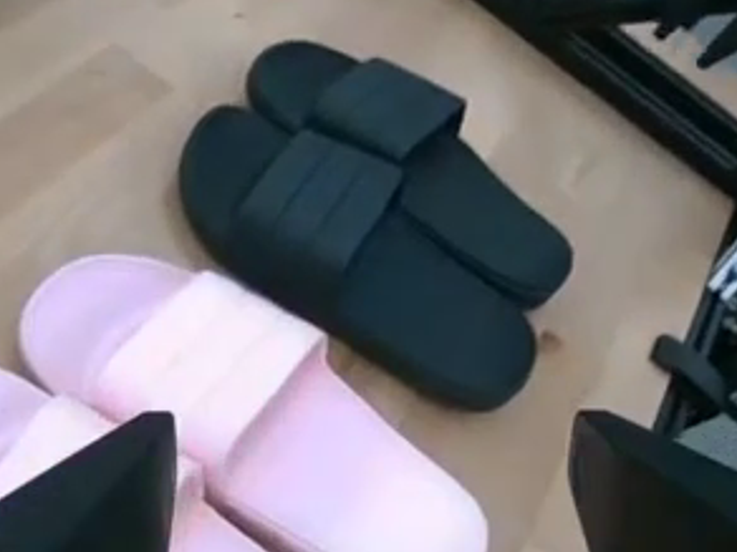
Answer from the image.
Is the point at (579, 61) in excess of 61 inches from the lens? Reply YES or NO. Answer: NO
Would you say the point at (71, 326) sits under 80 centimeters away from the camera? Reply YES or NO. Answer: YES
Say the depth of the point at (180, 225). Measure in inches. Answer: 18.4 inches
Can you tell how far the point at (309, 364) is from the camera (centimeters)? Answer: 39.5 centimeters
